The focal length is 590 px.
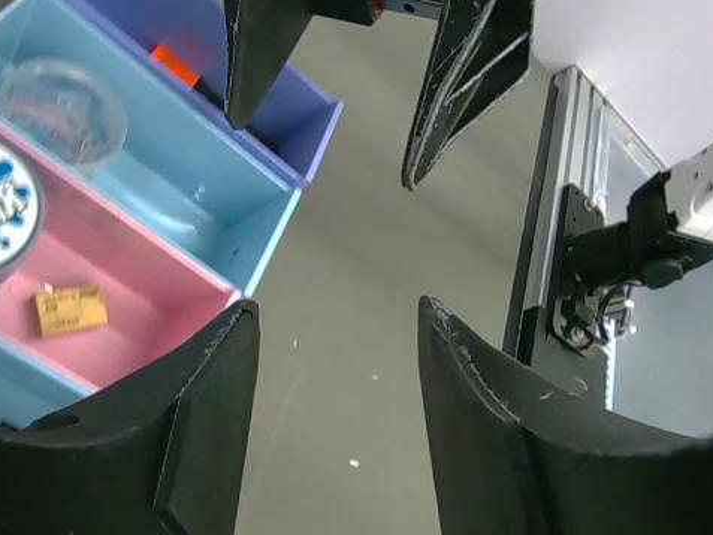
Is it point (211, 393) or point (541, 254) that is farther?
point (541, 254)

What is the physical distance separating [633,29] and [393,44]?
1.221 feet

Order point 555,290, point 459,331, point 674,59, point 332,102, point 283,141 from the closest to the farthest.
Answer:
point 459,331, point 332,102, point 283,141, point 555,290, point 674,59

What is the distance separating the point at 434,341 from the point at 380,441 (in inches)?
12.50

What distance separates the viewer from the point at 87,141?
0.941 ft

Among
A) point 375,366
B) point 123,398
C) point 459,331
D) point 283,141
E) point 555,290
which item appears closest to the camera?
point 123,398

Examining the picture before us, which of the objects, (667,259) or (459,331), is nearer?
(459,331)

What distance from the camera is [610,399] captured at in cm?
61.7

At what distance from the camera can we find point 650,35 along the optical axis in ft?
2.399

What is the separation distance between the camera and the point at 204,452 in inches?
3.77

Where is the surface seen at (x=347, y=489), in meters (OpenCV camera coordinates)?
(-0.006, 0.146, 0.392)

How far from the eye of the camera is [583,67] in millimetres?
796

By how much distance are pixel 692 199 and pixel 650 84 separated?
371 mm

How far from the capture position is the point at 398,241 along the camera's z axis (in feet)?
1.588

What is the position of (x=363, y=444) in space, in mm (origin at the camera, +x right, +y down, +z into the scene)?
(5, 122, 410)

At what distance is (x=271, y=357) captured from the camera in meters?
0.380

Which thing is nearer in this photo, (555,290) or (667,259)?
(667,259)

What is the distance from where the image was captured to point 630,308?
2.260 feet

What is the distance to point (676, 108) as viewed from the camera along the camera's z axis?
806mm

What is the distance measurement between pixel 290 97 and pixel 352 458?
24.4cm

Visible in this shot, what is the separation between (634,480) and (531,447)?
0.055ft

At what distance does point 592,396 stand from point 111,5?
0.544m

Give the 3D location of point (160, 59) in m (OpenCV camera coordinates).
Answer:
(-0.126, -0.134, 0.362)
